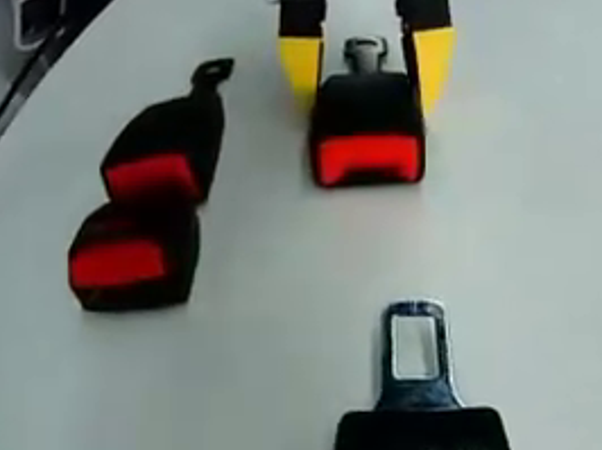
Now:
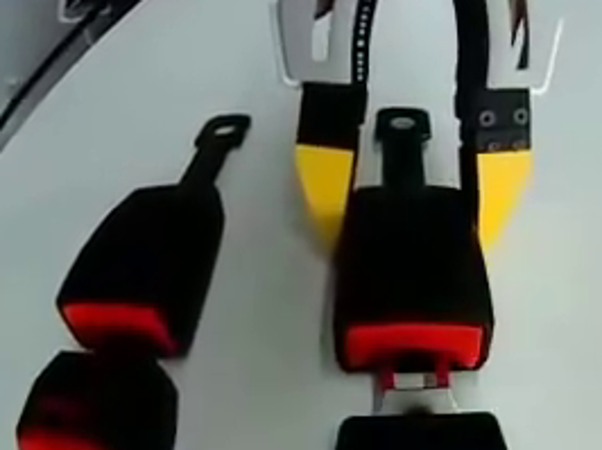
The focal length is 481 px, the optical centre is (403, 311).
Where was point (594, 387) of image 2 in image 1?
[528, 200]
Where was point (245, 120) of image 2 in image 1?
[229, 61]
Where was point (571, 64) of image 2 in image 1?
[499, 3]
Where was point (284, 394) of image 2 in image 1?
[282, 221]
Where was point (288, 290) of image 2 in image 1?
[280, 159]
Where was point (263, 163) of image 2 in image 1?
[248, 87]
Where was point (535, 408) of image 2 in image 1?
[481, 213]
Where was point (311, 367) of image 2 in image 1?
[302, 202]
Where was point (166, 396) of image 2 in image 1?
[190, 221]
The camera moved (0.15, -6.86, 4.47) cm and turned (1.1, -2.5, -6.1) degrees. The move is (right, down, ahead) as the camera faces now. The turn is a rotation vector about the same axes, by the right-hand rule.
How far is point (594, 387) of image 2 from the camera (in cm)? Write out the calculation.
Match in image 1: (528, 200)
Lens distortion: too large to triangulate
Depth ≈ 16.6 cm
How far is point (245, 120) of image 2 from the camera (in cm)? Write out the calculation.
Match in image 1: (229, 61)
Lens distortion: too large to triangulate
Depth ≈ 23.9 cm
